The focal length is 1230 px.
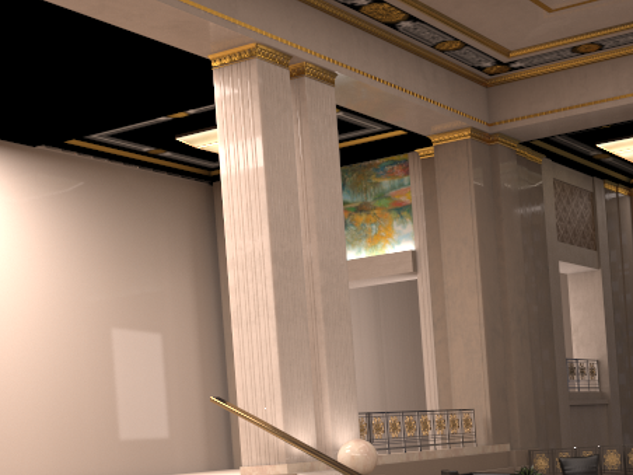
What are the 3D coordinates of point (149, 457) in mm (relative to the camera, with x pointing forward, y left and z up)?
(21455, 2916, -3806)

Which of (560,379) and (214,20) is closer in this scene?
(214,20)

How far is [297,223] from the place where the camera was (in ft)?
53.5

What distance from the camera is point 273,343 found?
1556cm

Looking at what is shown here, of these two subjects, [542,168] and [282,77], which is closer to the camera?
[282,77]

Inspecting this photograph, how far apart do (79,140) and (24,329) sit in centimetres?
330

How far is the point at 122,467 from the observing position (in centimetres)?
2089

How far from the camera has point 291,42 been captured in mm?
16613

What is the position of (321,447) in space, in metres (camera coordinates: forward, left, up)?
(16.25, -0.05, -2.77)

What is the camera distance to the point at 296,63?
17.0m

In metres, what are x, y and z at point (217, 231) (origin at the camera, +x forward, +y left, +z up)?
(23.68, 1.83, 0.07)

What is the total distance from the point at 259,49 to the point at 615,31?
6100mm

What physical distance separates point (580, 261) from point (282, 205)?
9929 millimetres

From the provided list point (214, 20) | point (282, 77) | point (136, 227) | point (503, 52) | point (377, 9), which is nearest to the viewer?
point (214, 20)

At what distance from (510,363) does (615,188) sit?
7.02 meters

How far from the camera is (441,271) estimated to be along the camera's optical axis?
71.0 feet

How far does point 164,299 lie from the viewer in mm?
22498

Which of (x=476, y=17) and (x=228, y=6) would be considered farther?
(x=476, y=17)

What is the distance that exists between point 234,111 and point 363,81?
8.19ft

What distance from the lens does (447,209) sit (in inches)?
823

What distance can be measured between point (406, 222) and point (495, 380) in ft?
11.5

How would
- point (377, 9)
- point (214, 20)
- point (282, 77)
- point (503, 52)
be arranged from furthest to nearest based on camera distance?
point (503, 52)
point (377, 9)
point (282, 77)
point (214, 20)

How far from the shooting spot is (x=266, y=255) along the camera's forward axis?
51.7ft
